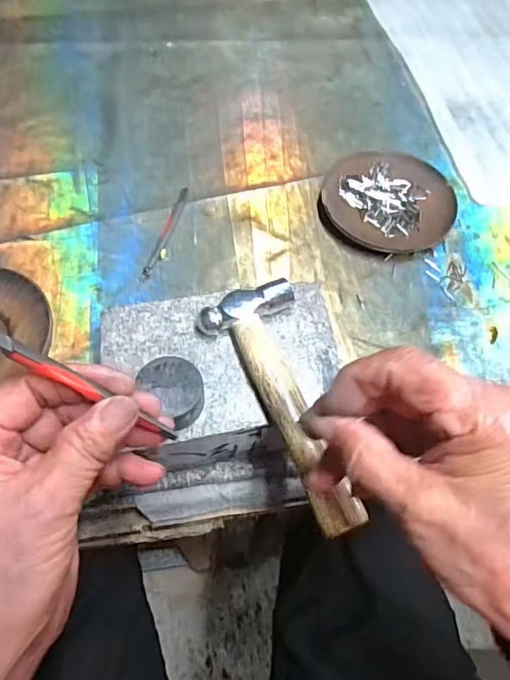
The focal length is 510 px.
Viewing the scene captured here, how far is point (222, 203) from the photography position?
0.45 metres

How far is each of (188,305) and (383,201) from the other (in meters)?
0.22

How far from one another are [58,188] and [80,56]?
7.46 inches

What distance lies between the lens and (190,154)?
0.48m

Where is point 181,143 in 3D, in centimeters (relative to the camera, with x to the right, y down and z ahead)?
(-7.2, -19.0, 48.9)

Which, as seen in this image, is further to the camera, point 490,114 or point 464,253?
point 490,114

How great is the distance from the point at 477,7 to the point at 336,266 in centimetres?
44.6

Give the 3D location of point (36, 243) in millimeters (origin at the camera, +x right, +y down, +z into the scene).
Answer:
(-179, -79, 415)

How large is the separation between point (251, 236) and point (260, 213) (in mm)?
26

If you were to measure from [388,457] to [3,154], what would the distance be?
0.45 meters

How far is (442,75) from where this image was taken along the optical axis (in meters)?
0.56

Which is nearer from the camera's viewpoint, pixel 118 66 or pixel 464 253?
pixel 464 253

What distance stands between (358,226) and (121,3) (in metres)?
0.41

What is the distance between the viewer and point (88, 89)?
0.51 metres

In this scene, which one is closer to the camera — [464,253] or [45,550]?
[45,550]

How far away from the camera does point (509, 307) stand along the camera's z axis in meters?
0.41

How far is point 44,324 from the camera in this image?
37.4 cm

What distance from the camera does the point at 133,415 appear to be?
21.7cm

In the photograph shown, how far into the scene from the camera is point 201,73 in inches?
21.06

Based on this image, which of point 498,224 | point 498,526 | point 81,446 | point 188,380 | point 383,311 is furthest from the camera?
point 498,224

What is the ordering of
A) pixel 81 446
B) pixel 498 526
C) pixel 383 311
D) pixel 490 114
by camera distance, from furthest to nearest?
pixel 490 114 → pixel 383 311 → pixel 81 446 → pixel 498 526

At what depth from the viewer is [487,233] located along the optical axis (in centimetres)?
45.2

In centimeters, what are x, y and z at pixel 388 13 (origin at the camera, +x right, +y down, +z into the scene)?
(15.9, -39.0, 60.4)
